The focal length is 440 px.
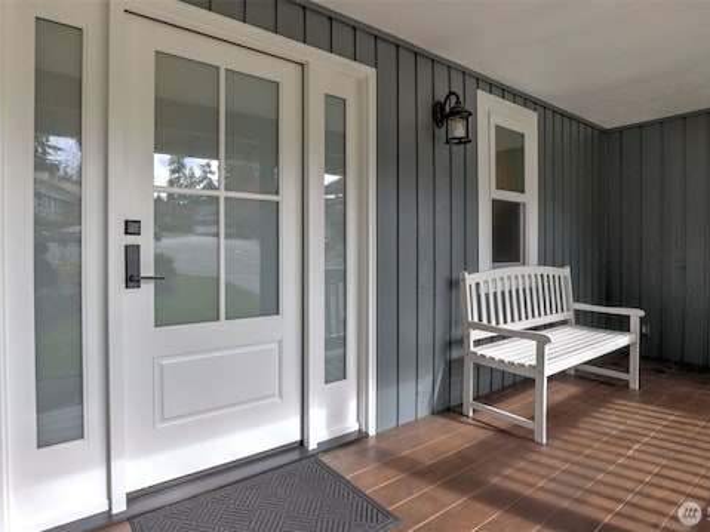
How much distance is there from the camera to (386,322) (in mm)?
2585

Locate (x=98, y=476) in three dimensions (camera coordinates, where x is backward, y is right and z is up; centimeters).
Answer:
(-166, -103, -84)

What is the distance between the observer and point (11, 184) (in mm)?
1441

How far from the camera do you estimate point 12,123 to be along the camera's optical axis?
1.44 meters

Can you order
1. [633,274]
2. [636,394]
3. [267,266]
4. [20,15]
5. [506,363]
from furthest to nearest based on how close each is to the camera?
[633,274] > [636,394] > [506,363] > [267,266] > [20,15]

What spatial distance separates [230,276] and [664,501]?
6.90 ft

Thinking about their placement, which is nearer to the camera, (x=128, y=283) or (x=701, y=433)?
(x=128, y=283)

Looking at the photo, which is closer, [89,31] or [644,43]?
[89,31]

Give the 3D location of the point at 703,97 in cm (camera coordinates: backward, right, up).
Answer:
(-375, 277, 136)

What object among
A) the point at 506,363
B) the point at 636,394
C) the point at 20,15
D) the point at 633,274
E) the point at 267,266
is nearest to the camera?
the point at 20,15

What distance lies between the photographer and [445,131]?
2.87 m

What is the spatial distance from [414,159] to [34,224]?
6.63 ft

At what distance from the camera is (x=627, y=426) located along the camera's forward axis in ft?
8.97

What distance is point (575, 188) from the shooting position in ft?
13.9

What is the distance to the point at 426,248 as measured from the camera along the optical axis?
2798 mm

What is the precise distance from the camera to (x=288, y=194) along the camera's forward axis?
2.21 meters

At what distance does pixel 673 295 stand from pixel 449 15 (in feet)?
11.6

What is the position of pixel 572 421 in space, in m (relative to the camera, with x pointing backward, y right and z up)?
(-2.78, 1.32, -0.95)

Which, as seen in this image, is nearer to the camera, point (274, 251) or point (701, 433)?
point (274, 251)

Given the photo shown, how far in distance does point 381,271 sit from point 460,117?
1.07 metres

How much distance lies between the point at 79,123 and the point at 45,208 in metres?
0.35

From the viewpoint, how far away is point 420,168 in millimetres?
2755

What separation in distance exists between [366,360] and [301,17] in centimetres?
185
